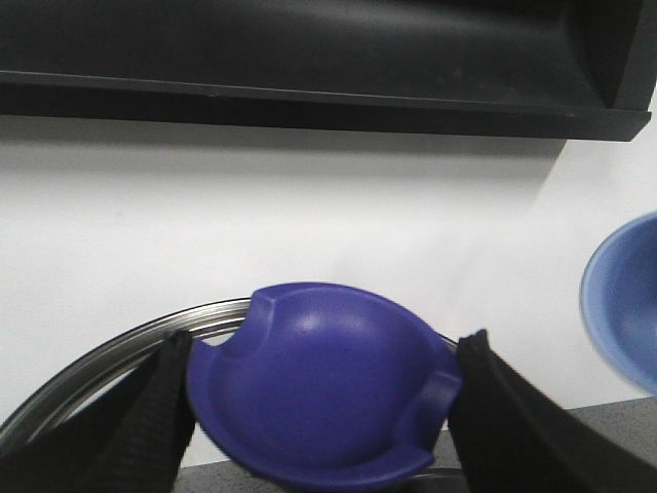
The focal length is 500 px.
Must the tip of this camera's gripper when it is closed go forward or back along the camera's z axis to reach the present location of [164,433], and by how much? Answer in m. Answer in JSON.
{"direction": "back", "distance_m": 0.030}

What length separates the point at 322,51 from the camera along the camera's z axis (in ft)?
1.06

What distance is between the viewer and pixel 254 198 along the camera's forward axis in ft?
1.25

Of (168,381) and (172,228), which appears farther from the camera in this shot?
(172,228)

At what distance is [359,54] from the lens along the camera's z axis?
332 mm

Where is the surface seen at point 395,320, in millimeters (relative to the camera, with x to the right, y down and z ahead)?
(17, 24, 127)

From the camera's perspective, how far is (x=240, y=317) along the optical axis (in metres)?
0.18

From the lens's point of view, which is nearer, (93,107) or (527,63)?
(93,107)

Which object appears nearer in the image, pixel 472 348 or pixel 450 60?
pixel 472 348

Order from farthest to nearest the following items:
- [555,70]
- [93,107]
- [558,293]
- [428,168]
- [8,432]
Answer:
[558,293], [428,168], [555,70], [93,107], [8,432]

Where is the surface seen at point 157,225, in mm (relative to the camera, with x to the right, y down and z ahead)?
(-124, -1, 366)

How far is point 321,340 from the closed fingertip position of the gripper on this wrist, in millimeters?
11

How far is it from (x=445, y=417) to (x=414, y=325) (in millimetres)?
25

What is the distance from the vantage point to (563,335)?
508 millimetres

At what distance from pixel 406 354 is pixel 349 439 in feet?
0.08

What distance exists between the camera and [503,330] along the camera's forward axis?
0.48 m

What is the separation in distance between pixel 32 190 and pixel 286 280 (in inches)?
7.45

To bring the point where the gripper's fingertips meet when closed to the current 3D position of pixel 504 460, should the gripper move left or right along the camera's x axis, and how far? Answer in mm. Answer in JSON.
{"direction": "right", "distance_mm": 29}

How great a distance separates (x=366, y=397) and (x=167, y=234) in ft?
0.94

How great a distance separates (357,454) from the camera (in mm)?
103

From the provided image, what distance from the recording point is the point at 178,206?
367 millimetres

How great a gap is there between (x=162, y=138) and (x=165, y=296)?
0.387 ft

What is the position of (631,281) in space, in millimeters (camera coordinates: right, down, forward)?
(130, 24, 220)

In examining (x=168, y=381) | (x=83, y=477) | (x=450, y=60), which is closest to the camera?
(x=83, y=477)

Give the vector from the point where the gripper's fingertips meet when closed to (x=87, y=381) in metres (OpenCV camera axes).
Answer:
(-0.073, 0.014, 0.039)

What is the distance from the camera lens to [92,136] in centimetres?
33.8

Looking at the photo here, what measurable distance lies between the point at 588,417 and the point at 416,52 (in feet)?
1.39
